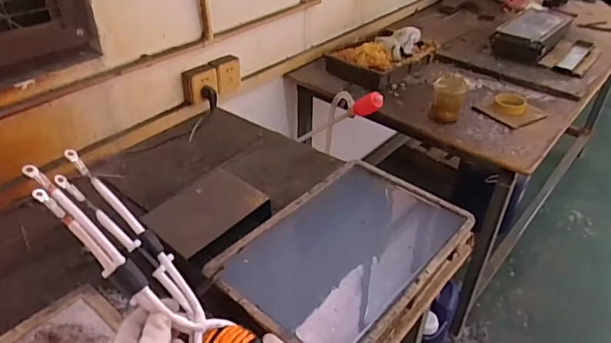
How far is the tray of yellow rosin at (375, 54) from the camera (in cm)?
164.4
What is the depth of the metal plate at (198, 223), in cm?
90.6
